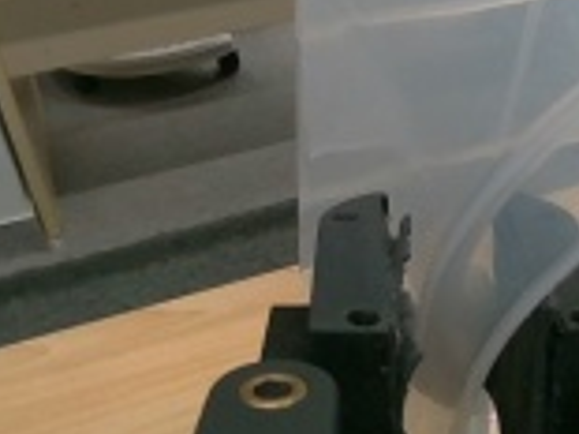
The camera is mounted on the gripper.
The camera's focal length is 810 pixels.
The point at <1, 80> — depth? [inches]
52.1in

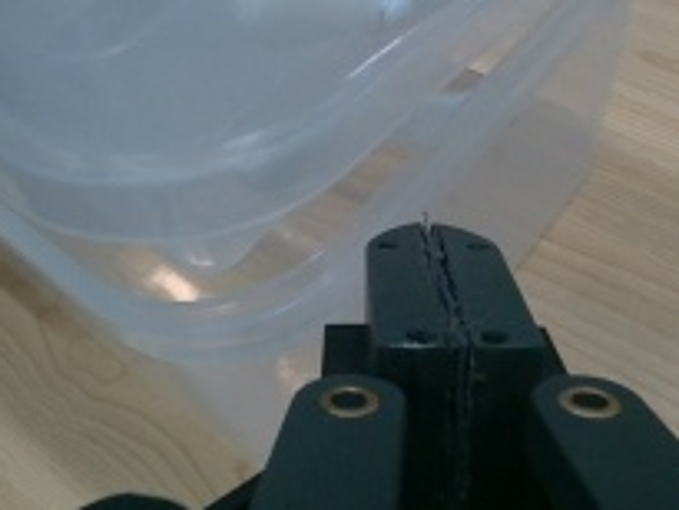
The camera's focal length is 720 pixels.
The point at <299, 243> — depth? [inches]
10.1in

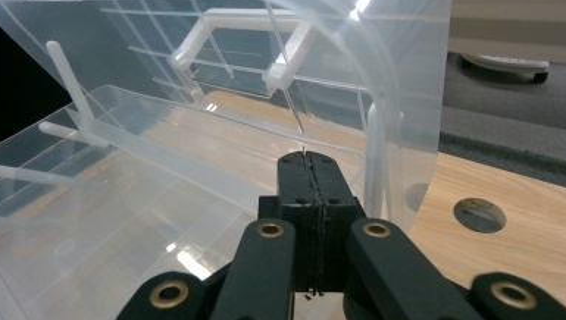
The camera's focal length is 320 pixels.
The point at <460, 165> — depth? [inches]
16.1in

